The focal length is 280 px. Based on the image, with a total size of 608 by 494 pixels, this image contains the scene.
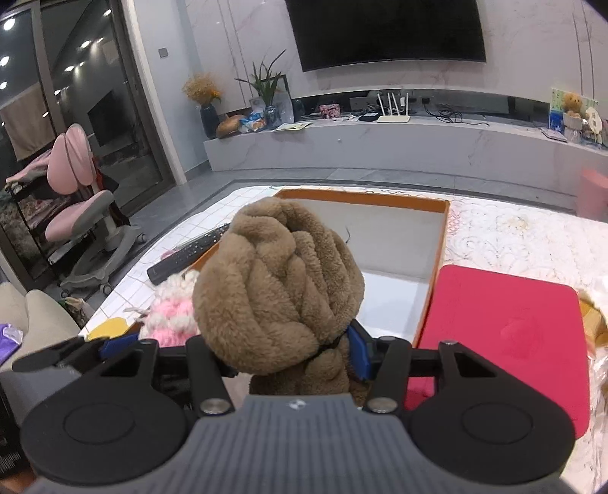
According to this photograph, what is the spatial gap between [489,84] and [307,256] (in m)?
1.806

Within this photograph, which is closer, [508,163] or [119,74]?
[508,163]

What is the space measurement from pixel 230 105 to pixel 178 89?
0.521 m

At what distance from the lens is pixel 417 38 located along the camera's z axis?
112.6 centimetres

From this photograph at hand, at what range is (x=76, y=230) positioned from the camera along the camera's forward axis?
107.6 centimetres

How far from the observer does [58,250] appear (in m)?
1.437

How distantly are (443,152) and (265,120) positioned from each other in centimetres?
125.1

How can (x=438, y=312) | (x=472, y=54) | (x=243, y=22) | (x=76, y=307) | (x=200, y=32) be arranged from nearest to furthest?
(x=438, y=312) → (x=76, y=307) → (x=472, y=54) → (x=243, y=22) → (x=200, y=32)

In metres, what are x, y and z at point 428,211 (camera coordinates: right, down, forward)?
(0.132, -0.046, 0.268)

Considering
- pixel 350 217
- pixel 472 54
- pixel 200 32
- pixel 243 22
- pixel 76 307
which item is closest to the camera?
pixel 350 217

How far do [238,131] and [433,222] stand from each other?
2105 millimetres

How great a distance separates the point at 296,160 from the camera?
189.5 centimetres

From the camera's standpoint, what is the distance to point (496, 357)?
0.392 ft

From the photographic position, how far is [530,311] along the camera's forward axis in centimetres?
13.3

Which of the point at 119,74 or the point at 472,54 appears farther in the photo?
the point at 119,74

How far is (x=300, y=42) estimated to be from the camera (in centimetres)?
144.7

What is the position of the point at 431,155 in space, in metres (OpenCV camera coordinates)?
(0.741, -0.570, 1.405)

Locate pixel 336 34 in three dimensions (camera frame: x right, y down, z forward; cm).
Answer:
(22.1, -134.1, 131.7)

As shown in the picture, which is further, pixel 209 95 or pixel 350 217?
pixel 209 95

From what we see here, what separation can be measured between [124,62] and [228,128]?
1.170 meters

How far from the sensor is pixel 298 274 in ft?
0.321

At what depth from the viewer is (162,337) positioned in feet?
0.571

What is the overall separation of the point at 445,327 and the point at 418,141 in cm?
153.8
